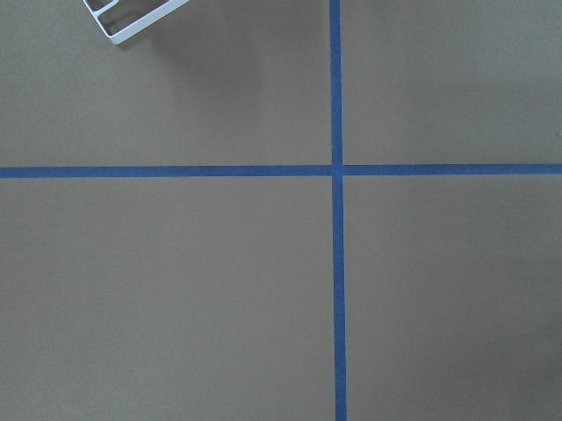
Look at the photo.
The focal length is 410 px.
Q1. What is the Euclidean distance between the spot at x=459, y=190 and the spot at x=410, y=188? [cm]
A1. 4.5

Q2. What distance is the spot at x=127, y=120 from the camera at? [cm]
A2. 37.5

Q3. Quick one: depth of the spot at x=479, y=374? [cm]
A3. 36.9

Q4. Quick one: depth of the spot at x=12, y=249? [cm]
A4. 37.1

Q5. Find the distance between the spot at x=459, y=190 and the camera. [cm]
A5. 37.3

